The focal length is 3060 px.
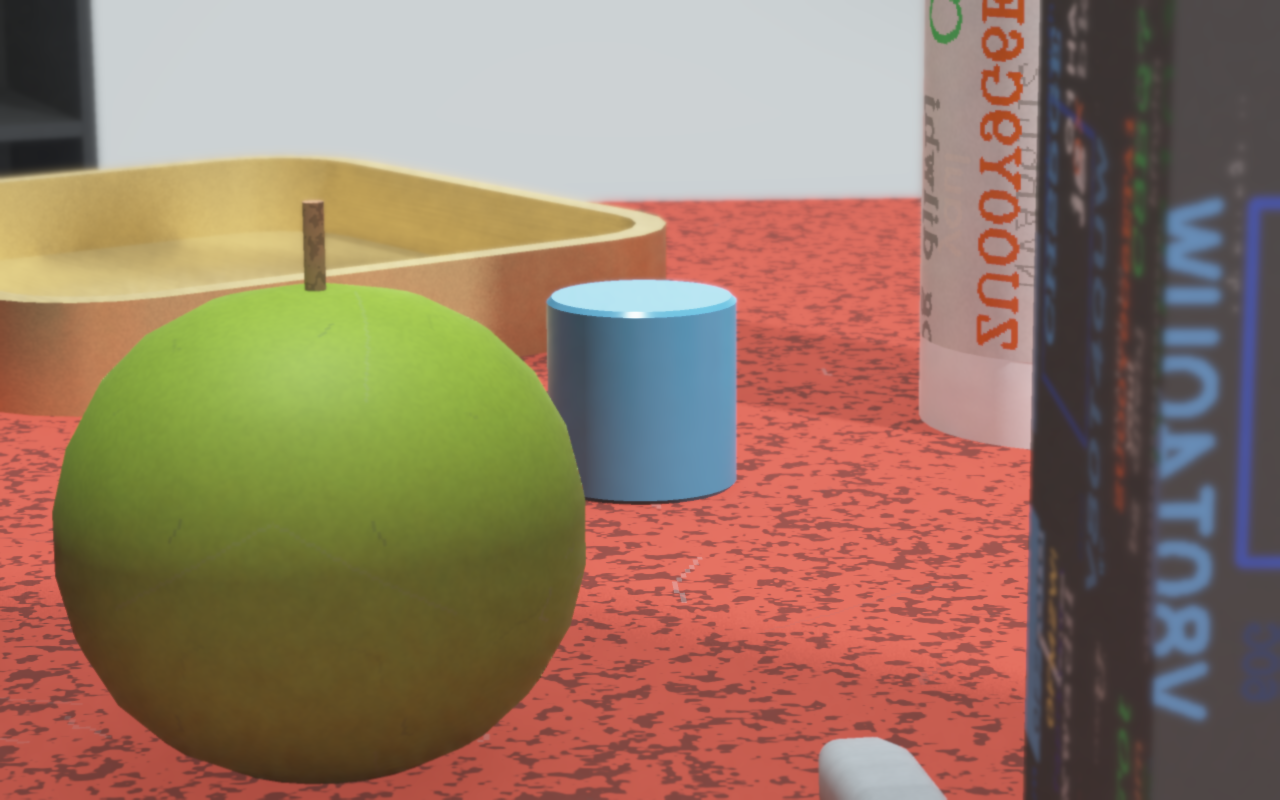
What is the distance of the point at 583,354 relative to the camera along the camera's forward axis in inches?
18.86

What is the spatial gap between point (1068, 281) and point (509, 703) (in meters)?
0.11

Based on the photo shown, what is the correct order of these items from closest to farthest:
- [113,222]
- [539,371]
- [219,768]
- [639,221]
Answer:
[219,768] < [539,371] < [639,221] < [113,222]

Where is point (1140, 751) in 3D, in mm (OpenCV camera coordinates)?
(36, 25, 218)

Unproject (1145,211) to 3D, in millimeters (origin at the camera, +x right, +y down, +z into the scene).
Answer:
(35, -13, 214)

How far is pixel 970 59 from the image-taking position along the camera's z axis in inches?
20.17

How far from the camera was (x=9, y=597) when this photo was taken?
43.2 cm

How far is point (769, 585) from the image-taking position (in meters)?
0.43

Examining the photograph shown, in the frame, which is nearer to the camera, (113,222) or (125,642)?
(125,642)

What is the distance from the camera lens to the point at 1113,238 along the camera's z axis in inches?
9.03

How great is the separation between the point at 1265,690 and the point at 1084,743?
3.6 centimetres

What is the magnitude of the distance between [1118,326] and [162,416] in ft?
0.45

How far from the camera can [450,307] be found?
58.7 cm

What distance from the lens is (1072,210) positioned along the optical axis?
0.25m

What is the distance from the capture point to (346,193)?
72.6 cm

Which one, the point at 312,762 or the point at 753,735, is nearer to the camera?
the point at 312,762

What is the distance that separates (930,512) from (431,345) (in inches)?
6.10

